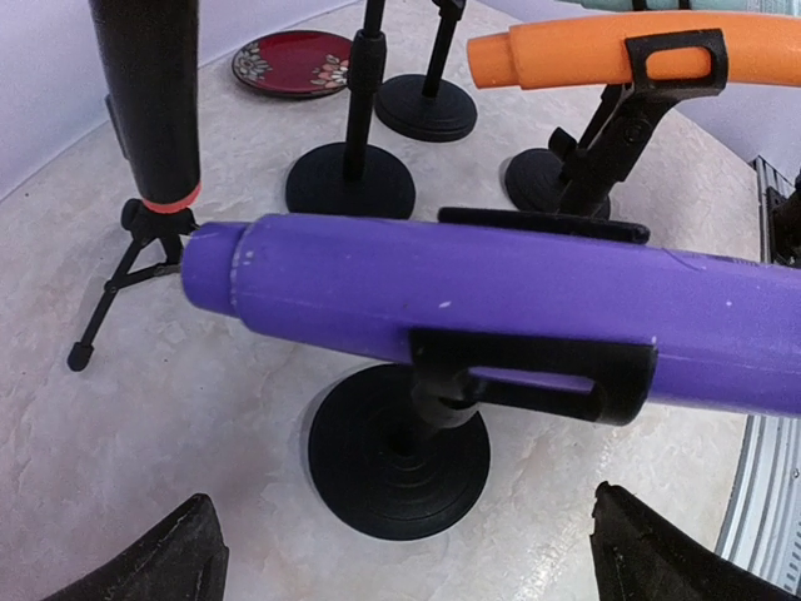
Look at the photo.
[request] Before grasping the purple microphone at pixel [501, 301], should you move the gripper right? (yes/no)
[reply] Yes
